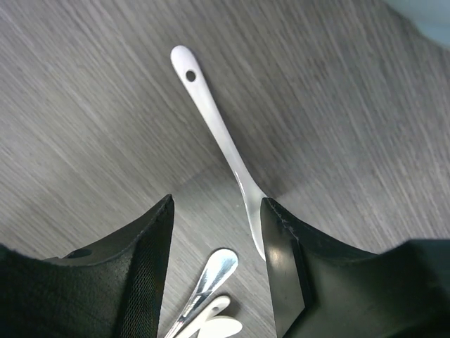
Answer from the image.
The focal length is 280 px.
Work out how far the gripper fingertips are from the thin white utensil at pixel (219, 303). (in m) 0.083 m.
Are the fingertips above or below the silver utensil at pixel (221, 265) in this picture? Above.
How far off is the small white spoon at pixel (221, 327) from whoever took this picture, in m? 0.195 m.
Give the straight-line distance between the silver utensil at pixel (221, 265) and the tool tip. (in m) 0.049 m.
